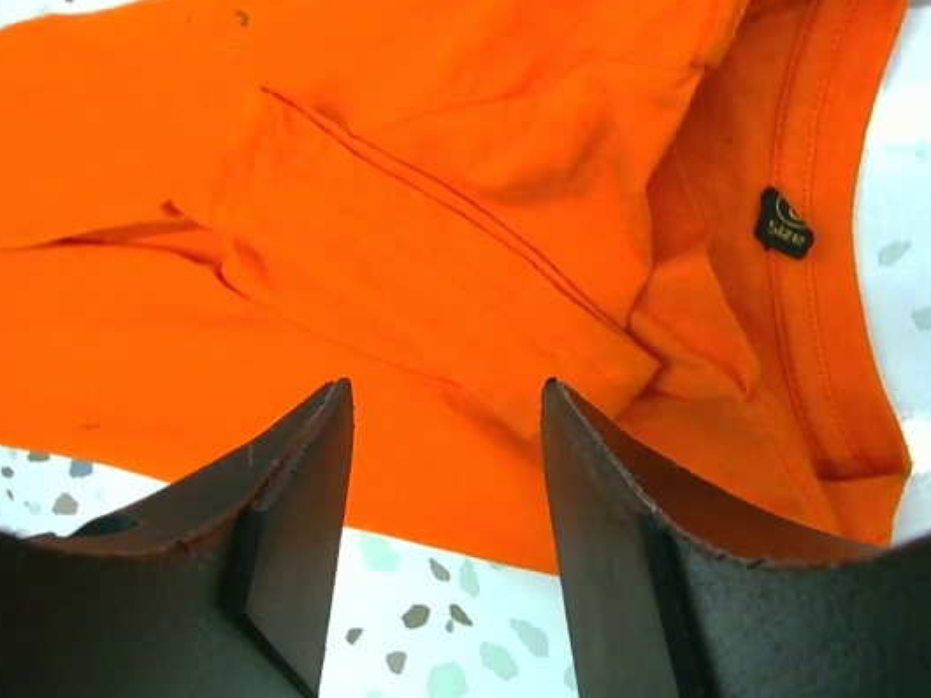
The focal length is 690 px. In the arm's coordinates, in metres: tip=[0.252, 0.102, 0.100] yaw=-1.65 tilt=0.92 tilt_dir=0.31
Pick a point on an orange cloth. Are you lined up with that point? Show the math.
Orange cloth: at (455, 164)
Where the gripper would land if lowered straight down: (555, 361)
Gap right in the picture ≈ -0.030 m
Gap up in the picture ≈ 0.062 m
Picture right, in the arm's axes = (cos(yaw), sin(yaw)) = (cos(-1.65), sin(-1.65)) = (-0.079, -0.997)
Picture up, in the arm's axes = (-sin(yaw), cos(yaw)) = (0.997, -0.079)
Move = gap right * picture right + gap up * picture up = -0.030 * (-0.079, -0.997) + 0.062 * (0.997, -0.079) = (0.064, 0.025) m
New position = tip + move = (0.252, 0.102) + (0.064, 0.025) = (0.316, 0.127) m
Distance to move = sqrt(0.064^2 + 0.025^2) = 0.069 m
Lined up (within 0.02 m)? 0.069 >= 0.02, so no
